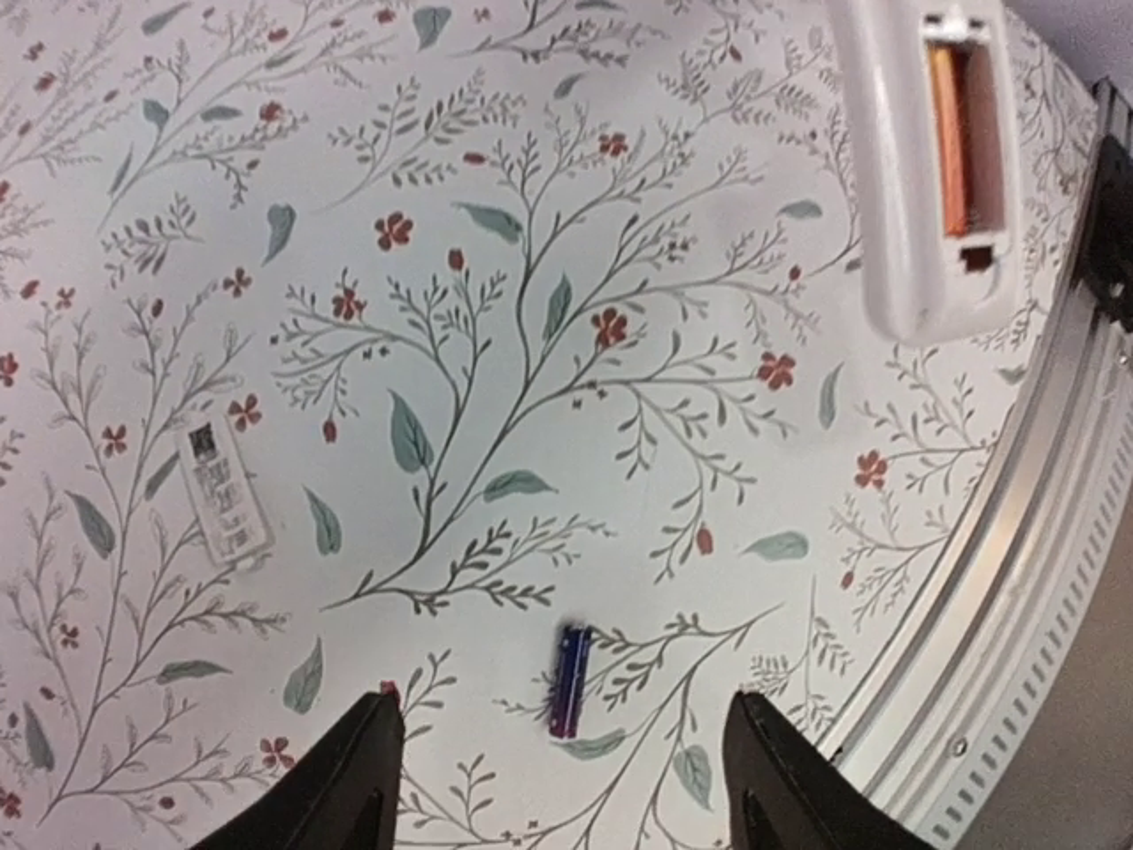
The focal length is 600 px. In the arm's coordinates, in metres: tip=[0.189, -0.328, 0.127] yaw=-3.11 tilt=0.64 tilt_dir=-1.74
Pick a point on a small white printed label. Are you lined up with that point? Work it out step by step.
Small white printed label: pixel (227, 496)
Where the gripper would land if lowered vertically: (512, 624)
Offset right in the image: about -0.110 m
Offset up in the image: about 0.042 m
Image right, in the arm's axes = (cos(yaw), sin(yaw)) = (cos(-3.11), sin(-3.11)) = (-1.000, -0.032)
Image up, in the arm's axes = (-sin(yaw), cos(yaw)) = (0.032, -1.000)
Move = offset right * image right + offset up * image up = -0.110 * (-1.000, -0.032) + 0.042 * (0.032, -1.000) = (0.111, -0.038) m
Target = tip + move = (0.189, -0.328) + (0.111, -0.038) = (0.300, -0.366) m
Length of the move = sqrt(0.111^2 + (-0.038)^2) = 0.117 m
Lined up (within 0.02 m)? 0.117 >= 0.02, so no
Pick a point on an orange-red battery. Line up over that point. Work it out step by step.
Orange-red battery: pixel (951, 117)
Where the gripper would land if lowered vertically: (512, 624)
Offset right in the image: about 0.084 m
Offset up in the image: about 0.118 m
Image right, in the arm's axes = (cos(yaw), sin(yaw)) = (cos(-3.11), sin(-3.11)) = (-1.000, -0.032)
Image up, in the arm's axes = (-sin(yaw), cos(yaw)) = (0.032, -1.000)
Move = offset right * image right + offset up * image up = 0.084 * (-1.000, -0.032) + 0.118 * (0.032, -1.000) = (-0.080, -0.121) m
Target = tip + move = (0.189, -0.328) + (-0.080, -0.121) = (0.109, -0.449) m
Length of the move = sqrt((-0.080)^2 + (-0.121)^2) = 0.145 m
Already lined up (within 0.02 m)? 0.145 >= 0.02, so no
